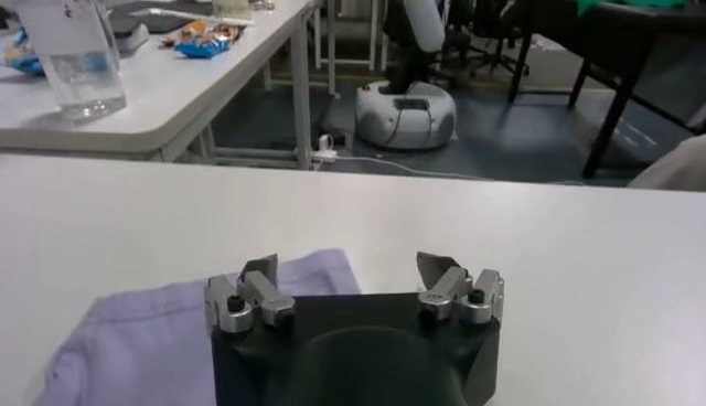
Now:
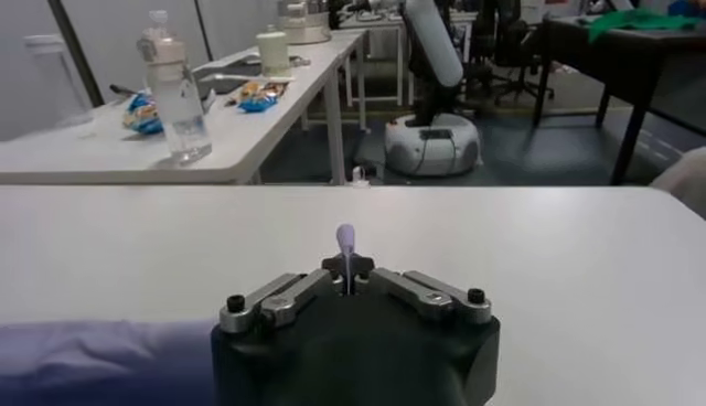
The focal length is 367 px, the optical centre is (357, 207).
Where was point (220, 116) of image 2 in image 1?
[149, 60]
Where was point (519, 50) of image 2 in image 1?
[498, 20]
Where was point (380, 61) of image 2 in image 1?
[352, 20]
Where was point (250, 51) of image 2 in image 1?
out of view
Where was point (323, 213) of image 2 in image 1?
[286, 217]
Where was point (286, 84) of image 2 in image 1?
[242, 28]
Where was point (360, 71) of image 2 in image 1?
[330, 29]
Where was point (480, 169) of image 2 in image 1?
[455, 145]
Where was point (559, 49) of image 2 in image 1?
[542, 22]
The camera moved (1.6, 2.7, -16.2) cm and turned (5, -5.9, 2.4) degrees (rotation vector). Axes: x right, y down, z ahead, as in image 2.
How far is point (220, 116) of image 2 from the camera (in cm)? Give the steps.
Match in image 1: (149, 60)
Lens distortion: small
Corrected for the turn = (149, 60) rotated by (-5, 5.9, -2.4) degrees = (197, 110)
Shift in x = 197 - 220 = -23 px
Pixels from centre = 197 - 357 = -160 px
Depth = (focal length * move right - pixels from centre * move ahead) / shift = (367 * 1.6 - (-160) * (-16.2)) / (-23) = (587.2 - 2592) / (-23) = -2004.8 / (-23) = 87.2 cm
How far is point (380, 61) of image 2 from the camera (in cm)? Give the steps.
Match in image 1: (352, 20)
Lens distortion: small
Corrected for the turn = (352, 20) rotated by (-5, 5.9, -2.4) degrees = (382, 58)
Shift in y = 58 - 61 = -3 px, too small to triangulate
Depth by eye: about 412.1 cm
